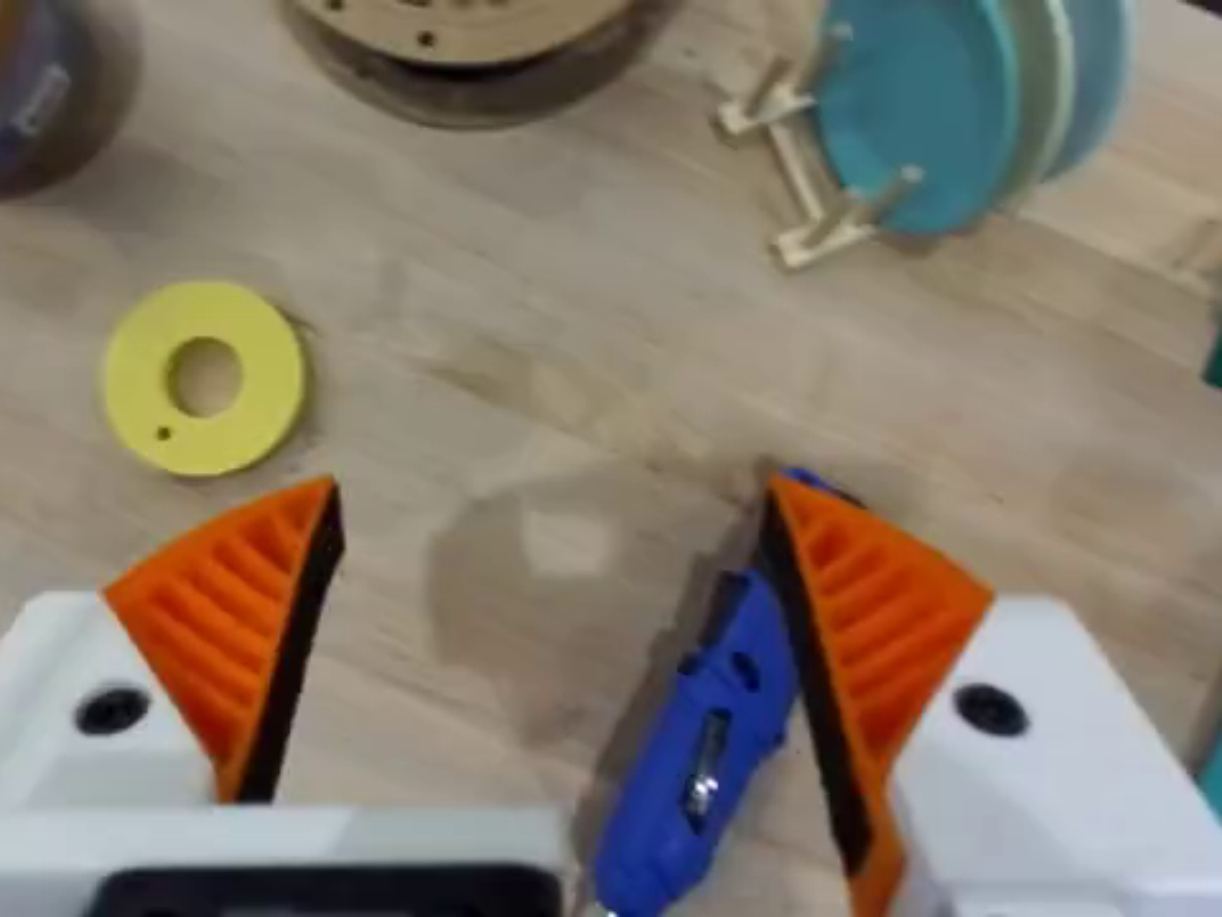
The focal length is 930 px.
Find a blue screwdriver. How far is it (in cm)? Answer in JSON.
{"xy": [721, 724], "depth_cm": 38.9}
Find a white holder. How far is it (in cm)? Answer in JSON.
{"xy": [846, 215], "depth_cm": 40.9}
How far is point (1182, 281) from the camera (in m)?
0.45
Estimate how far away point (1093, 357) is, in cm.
44.8
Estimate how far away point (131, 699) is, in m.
0.13
